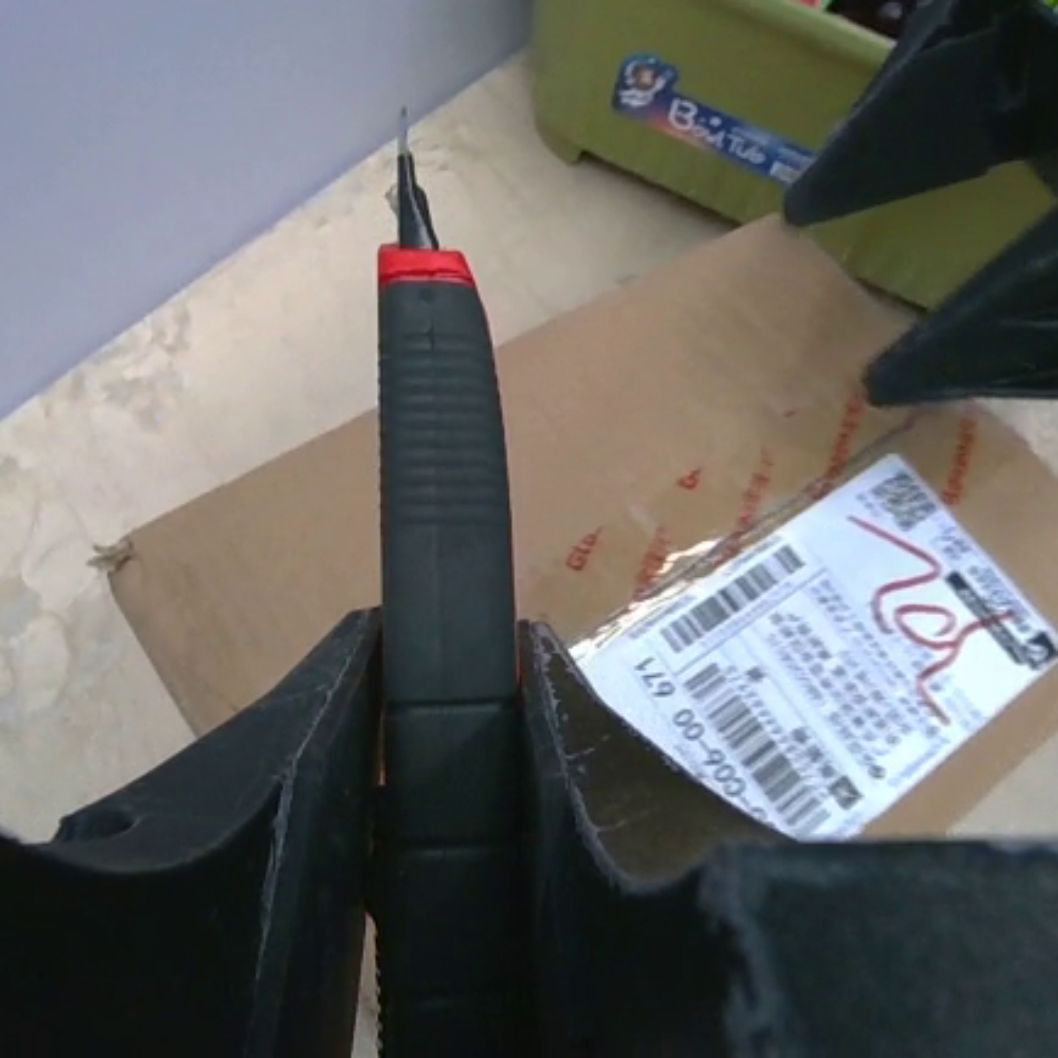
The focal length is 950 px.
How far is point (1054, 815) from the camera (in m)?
0.441
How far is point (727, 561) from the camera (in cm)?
26.8
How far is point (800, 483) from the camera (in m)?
0.283
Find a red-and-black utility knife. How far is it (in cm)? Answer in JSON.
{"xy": [447, 844], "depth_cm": 10.4}
